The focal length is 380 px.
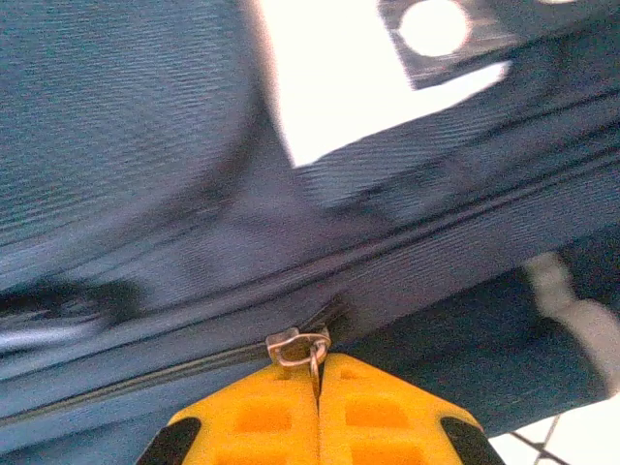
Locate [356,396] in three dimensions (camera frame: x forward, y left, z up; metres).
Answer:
(0.071, -0.009, -0.030)

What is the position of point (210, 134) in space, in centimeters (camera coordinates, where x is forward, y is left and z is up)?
(9.5, 2.5, 2.6)

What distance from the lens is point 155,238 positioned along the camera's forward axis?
0.096 metres

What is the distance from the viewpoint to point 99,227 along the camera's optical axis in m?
0.092

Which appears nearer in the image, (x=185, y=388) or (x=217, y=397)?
(x=217, y=397)

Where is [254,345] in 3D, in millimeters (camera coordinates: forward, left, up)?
(99, 14, -28)

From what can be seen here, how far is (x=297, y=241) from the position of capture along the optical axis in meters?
0.099

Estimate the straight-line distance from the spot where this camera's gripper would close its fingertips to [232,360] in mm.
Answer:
23

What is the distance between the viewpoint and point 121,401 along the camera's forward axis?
99 mm

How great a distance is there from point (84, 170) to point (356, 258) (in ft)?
0.236

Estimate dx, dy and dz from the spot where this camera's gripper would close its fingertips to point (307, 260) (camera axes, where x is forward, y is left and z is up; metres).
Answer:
(0.007, 0.003, 0.028)

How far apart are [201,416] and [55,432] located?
0.214ft

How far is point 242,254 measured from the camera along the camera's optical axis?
9.8 cm

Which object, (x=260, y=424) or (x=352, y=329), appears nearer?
(x=260, y=424)

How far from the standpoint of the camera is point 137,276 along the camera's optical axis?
0.320 ft

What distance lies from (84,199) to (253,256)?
4.3cm

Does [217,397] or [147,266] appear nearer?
[217,397]

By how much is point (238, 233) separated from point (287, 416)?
4.6cm

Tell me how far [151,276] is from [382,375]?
0.201ft

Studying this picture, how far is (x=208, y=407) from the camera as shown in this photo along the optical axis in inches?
2.65

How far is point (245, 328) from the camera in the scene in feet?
0.327

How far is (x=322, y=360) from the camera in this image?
0.085m
